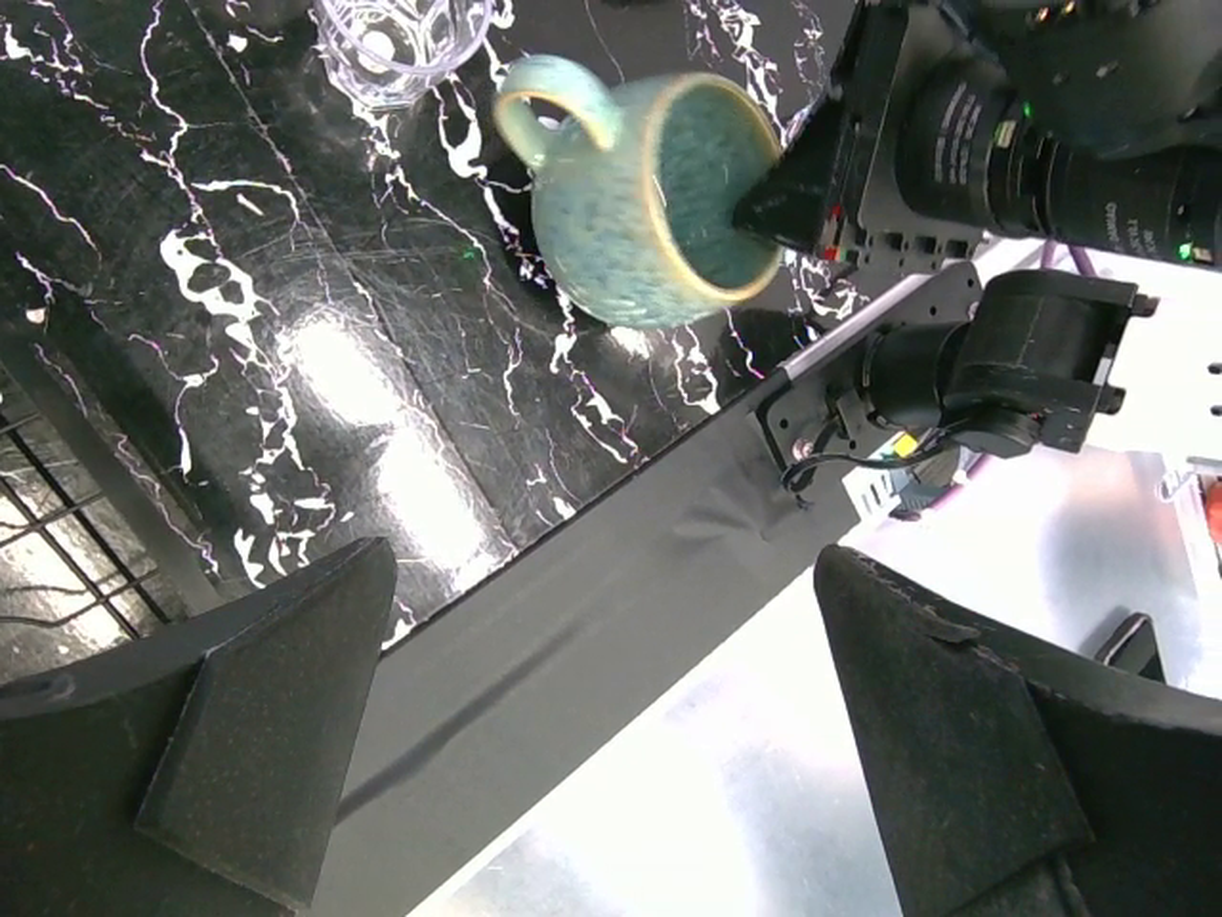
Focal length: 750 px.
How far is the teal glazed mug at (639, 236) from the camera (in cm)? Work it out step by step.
Real size ≈ 9.9 cm
Edges: (636, 81), (641, 327)
Size in the image = √((641 - 636)² + (327 - 81)²) = 246 px
Distance from the camera = focal length · real size / size in the image = 750 · 9.9 / 246 = 30.2 cm
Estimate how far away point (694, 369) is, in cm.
42.0
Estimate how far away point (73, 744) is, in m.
0.06
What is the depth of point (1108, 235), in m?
0.21
